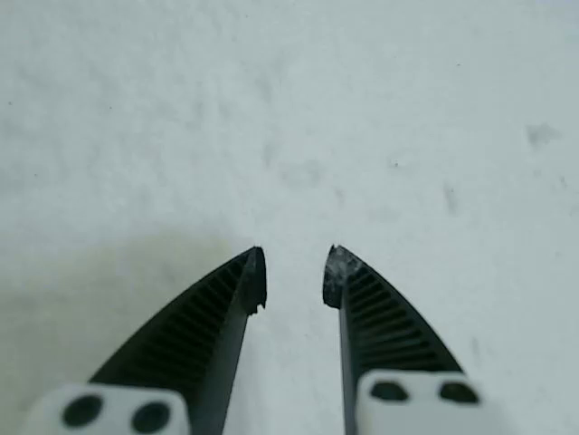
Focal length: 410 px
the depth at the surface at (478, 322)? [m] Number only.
0.206
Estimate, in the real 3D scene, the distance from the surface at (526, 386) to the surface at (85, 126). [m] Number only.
0.236
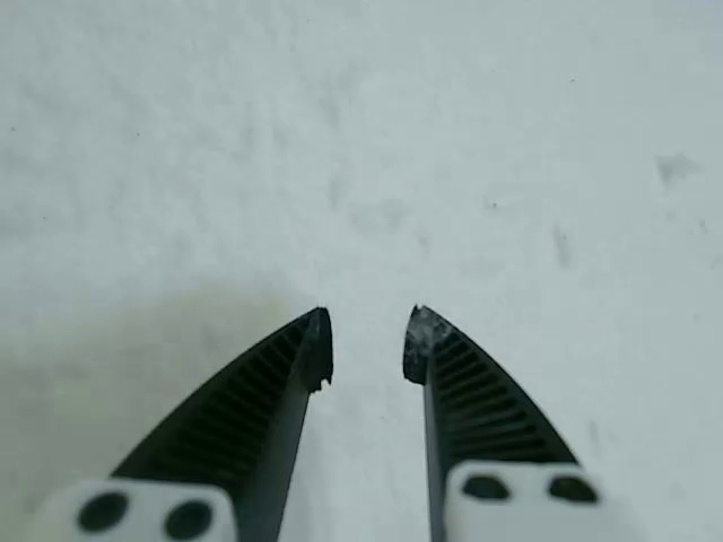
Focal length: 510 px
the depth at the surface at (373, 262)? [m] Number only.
0.184
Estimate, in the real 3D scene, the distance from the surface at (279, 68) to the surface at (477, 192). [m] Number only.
0.089
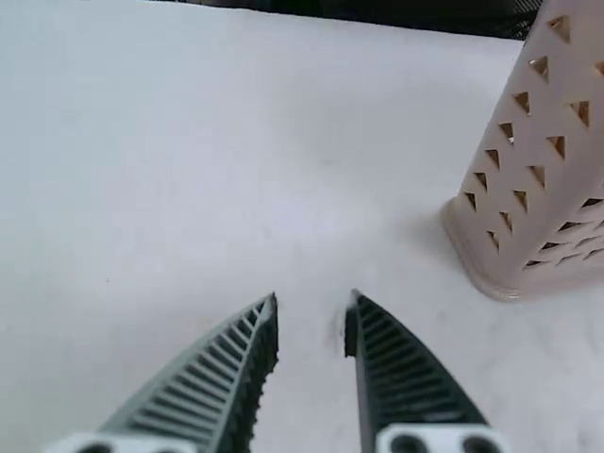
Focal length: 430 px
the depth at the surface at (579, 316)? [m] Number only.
0.219
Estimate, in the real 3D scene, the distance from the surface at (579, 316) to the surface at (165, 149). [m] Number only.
0.260
